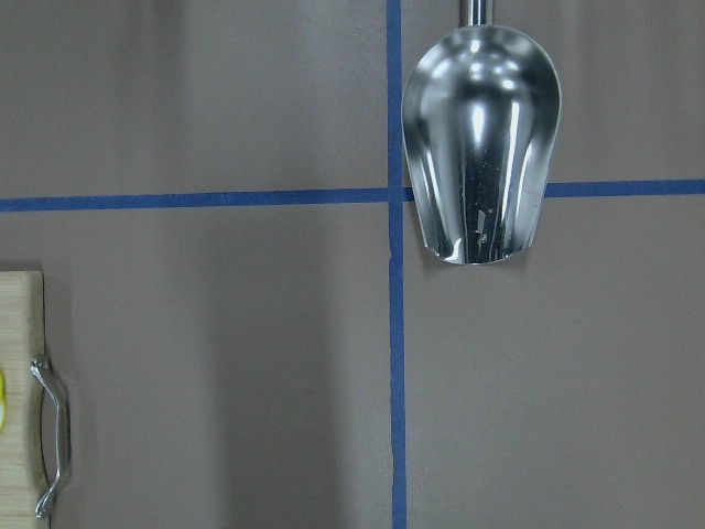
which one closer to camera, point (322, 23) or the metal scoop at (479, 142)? That would be the metal scoop at (479, 142).
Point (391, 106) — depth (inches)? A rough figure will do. I'd estimate 14 inches.
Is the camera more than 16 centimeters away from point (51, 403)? yes
